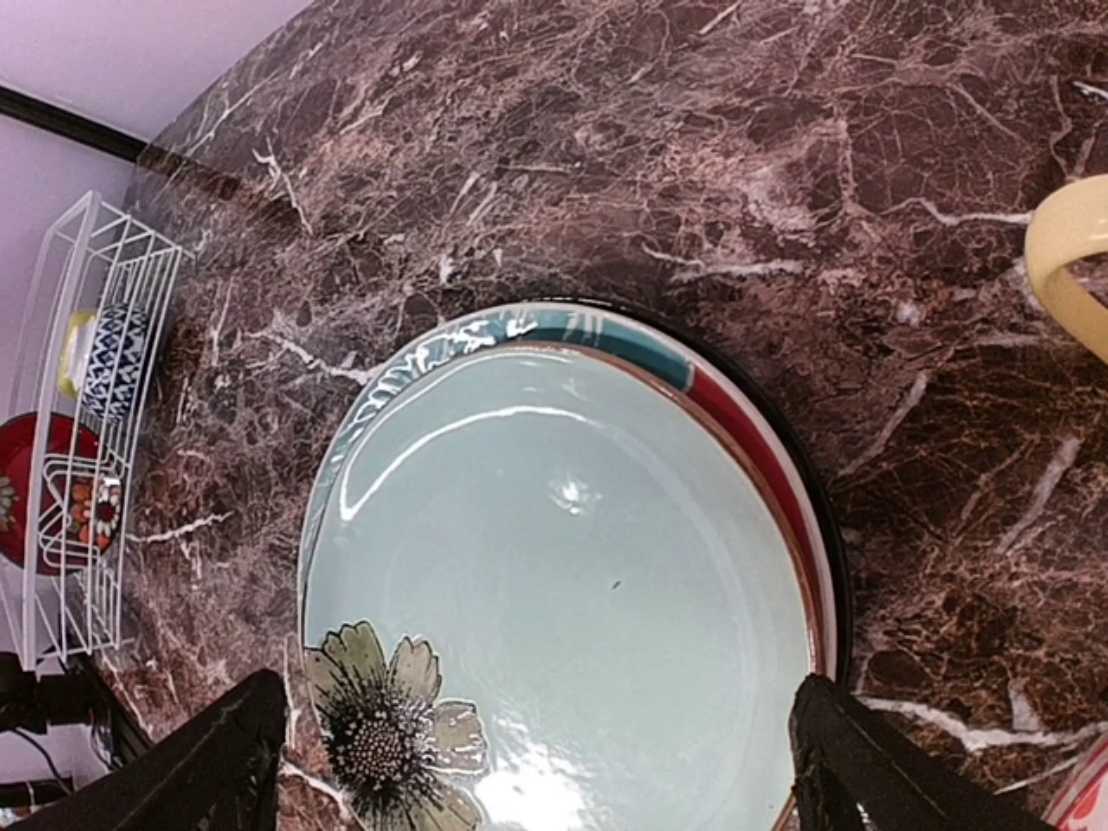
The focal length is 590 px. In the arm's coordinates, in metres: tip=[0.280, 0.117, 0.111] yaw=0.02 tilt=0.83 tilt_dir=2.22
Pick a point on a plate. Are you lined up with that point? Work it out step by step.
Plate: pixel (572, 561)
Going straight down, the gripper lands at: (674, 648)
Offset right in the image: about -0.034 m
Offset up in the image: about 0.024 m
Image right, in the arm's axes = (cos(yaw), sin(yaw)) = (cos(0.02), sin(0.02)) = (1.000, 0.020)
Image up, in the arm's axes = (-sin(yaw), cos(yaw)) = (-0.020, 1.000)
Move = offset right * image right + offset up * image up = -0.034 * (1.000, 0.020) + 0.024 * (-0.020, 1.000) = (-0.034, 0.023) m
Goal = tip + move = (0.280, 0.117) + (-0.034, 0.023) = (0.246, 0.140) m
Length of the move = sqrt((-0.034)^2 + 0.023^2) = 0.041 m
Lined up (within 0.02 m)? 0.041 >= 0.02, so no
